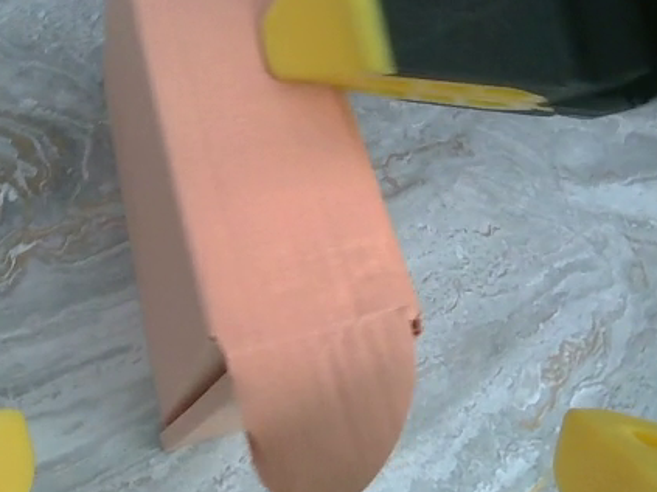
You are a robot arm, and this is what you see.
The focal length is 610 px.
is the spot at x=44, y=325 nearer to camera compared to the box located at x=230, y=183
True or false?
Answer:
False.
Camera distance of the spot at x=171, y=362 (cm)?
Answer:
17.0 centimetres.
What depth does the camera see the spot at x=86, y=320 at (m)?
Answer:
0.208 metres.
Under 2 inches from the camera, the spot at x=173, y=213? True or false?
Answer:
False.
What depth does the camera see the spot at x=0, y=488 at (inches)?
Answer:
3.3 inches.
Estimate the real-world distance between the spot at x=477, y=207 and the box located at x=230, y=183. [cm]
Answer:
19.8 centimetres.
